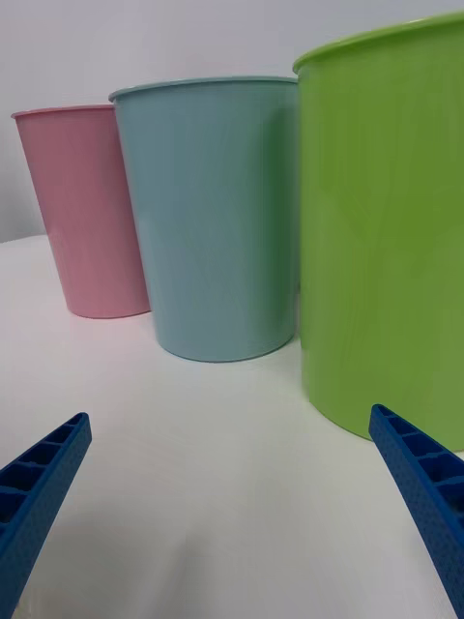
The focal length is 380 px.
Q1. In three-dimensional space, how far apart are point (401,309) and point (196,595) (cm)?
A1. 17 cm

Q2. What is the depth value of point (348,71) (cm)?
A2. 18 cm

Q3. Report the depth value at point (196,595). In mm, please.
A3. 169 mm

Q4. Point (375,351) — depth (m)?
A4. 0.22 m

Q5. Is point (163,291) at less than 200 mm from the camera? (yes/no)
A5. no

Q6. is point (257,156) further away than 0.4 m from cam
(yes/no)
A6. no

